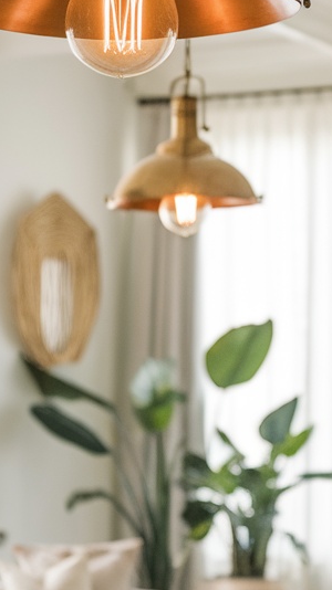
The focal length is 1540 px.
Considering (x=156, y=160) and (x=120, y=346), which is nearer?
(x=156, y=160)

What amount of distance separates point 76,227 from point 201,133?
0.93 meters

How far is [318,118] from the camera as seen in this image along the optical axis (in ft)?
27.3

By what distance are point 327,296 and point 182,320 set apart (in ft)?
2.75

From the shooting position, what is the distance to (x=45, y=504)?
7.89 meters

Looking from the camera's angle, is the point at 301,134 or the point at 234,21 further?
the point at 301,134

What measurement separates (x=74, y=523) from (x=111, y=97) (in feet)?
7.70

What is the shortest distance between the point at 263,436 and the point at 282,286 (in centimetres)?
101

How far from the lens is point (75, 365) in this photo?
826 centimetres

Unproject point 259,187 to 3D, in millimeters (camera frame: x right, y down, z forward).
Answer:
(514, -593, 8444)

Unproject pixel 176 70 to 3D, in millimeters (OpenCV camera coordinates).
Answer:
(59, -1252, 8563)

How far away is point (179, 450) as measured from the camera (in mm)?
8474

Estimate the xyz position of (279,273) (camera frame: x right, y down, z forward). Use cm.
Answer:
(62, -12, 839)

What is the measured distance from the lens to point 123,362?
873 cm

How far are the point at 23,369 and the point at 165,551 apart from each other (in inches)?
47.6

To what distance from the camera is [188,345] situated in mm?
8493

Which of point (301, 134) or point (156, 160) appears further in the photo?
point (301, 134)

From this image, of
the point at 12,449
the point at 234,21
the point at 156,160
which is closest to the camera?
the point at 234,21

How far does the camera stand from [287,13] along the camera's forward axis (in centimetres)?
191

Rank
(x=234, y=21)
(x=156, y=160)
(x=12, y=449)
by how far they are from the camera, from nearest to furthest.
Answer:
(x=234, y=21)
(x=156, y=160)
(x=12, y=449)

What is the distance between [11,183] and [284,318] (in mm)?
1700

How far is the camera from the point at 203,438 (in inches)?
336

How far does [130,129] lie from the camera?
28.6 feet
